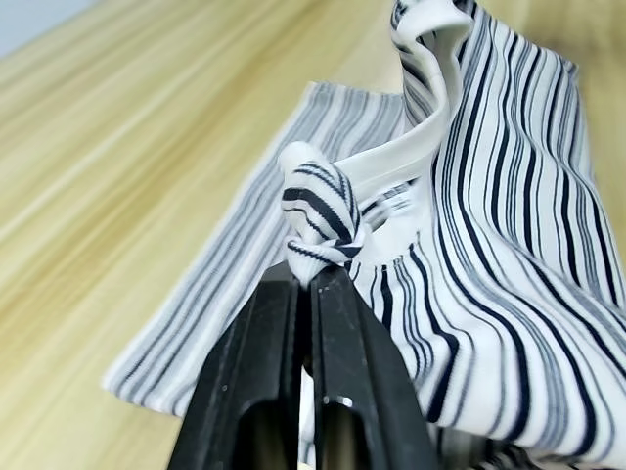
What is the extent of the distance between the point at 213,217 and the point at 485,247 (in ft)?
0.64

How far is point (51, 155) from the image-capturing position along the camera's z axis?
1.110 feet

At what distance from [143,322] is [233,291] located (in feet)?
0.20

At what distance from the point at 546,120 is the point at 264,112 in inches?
10.09

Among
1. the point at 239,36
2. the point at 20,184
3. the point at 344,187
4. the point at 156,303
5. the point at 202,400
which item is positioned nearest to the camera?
the point at 202,400

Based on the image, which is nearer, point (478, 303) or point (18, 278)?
point (478, 303)

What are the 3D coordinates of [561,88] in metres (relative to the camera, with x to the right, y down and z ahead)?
(0.211, -0.139, 0.251)

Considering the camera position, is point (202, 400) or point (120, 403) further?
point (120, 403)

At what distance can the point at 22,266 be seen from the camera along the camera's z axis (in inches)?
9.58

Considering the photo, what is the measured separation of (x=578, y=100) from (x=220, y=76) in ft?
1.26

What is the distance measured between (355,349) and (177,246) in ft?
0.68

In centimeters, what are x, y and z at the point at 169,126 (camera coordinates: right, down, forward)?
(-16.3, -14.0, 33.3)

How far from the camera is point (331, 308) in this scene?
0.07 metres

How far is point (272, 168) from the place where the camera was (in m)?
0.27

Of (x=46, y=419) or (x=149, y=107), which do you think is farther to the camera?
(x=149, y=107)

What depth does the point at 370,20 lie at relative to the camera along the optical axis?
0.41 metres

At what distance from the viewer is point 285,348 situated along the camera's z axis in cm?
5.9

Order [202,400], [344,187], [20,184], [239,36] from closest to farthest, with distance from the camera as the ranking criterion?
[202,400] < [344,187] < [20,184] < [239,36]

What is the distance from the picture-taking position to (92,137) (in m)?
0.35

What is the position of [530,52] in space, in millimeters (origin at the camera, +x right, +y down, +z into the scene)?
(198, -183, 270)

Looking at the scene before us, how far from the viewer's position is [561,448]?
0.359 feet

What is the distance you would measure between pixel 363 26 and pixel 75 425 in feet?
1.66

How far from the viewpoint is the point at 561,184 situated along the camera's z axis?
0.20 meters
